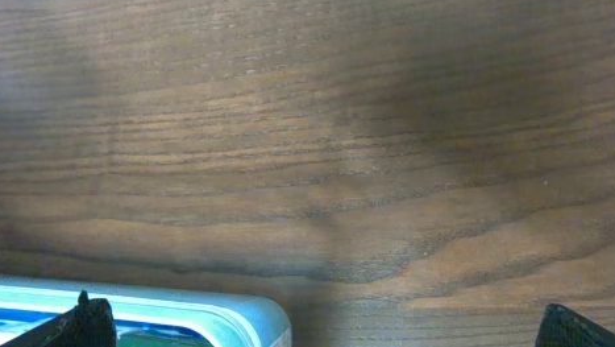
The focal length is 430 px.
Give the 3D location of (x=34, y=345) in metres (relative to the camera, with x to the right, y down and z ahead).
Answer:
(-0.046, 0.029, 0.073)

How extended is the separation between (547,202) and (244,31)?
0.639ft

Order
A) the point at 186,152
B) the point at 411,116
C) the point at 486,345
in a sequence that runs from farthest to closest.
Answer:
the point at 186,152 > the point at 411,116 > the point at 486,345

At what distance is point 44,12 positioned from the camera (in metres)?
0.292

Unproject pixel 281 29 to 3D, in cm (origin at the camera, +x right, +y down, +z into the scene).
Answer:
(-1.5, -8.5, 25.5)

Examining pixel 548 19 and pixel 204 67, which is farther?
pixel 204 67

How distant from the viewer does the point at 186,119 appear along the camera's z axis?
0.258m

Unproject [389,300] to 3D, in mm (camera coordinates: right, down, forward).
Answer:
(42, 65, 219)

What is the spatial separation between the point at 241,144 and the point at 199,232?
5.6cm

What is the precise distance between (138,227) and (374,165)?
141 mm

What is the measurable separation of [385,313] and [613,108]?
15.7cm

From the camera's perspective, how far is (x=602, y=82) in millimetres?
214

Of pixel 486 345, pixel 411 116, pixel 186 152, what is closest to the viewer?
pixel 486 345

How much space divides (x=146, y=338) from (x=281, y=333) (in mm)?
61

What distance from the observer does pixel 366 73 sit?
24.0 centimetres

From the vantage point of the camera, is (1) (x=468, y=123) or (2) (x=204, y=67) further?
(2) (x=204, y=67)

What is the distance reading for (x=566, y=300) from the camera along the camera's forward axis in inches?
7.92

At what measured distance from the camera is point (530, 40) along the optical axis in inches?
8.85

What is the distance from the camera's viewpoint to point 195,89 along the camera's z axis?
0.854 ft

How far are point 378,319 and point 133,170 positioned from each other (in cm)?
16.6

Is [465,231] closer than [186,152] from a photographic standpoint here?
Yes

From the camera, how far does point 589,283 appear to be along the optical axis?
0.657 feet

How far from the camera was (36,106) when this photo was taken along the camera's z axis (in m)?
0.281
